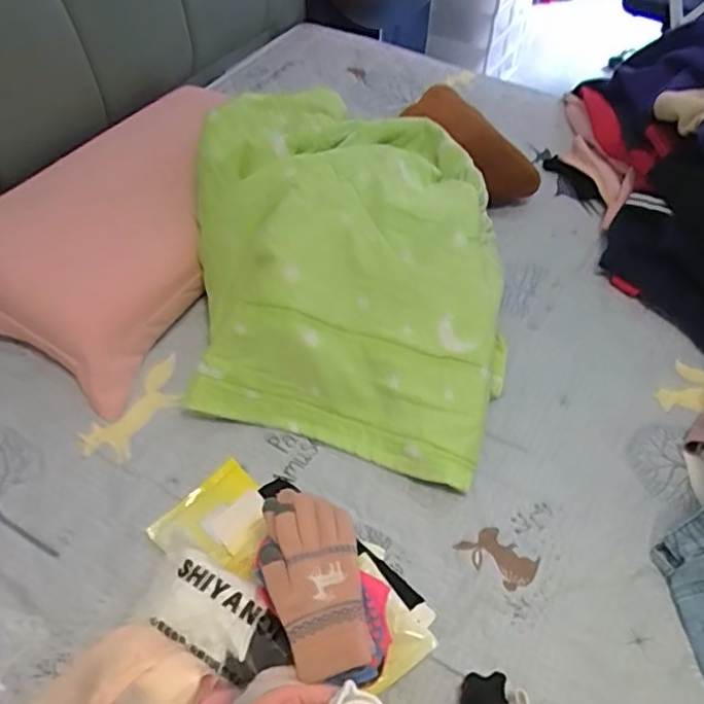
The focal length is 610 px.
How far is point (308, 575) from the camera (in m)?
0.648
